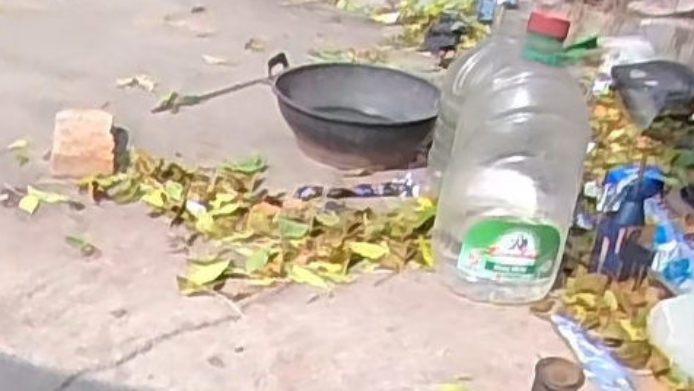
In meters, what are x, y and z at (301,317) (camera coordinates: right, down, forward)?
(-0.069, 0.183, 1.306)

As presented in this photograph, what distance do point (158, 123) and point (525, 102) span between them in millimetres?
869

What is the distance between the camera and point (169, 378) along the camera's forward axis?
1142 millimetres

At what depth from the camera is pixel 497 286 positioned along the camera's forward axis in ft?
4.590

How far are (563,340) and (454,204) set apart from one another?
0.330m

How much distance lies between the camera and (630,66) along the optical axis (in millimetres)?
2690

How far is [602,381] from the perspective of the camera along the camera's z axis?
125.7cm

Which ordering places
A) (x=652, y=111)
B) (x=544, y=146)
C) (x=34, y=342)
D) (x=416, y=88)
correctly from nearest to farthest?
1. (x=34, y=342)
2. (x=544, y=146)
3. (x=416, y=88)
4. (x=652, y=111)

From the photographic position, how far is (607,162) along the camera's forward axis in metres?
2.026

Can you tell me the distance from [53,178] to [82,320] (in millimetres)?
420

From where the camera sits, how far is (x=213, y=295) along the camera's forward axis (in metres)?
1.321

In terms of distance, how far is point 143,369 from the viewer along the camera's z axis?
115.3 centimetres

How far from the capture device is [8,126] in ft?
5.693

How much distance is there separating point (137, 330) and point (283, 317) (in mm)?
213

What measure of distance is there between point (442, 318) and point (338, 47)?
153.6 cm

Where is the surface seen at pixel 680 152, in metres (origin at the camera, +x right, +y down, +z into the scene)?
(0.809, -0.104, 2.090)

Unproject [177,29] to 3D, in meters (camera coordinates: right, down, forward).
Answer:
(-0.487, -0.475, 2.474)

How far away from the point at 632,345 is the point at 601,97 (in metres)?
1.289

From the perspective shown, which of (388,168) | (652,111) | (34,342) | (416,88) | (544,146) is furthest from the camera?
(652,111)

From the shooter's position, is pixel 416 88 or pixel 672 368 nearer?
pixel 672 368

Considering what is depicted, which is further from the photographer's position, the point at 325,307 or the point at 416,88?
the point at 416,88

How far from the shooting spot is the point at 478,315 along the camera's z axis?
4.476 feet
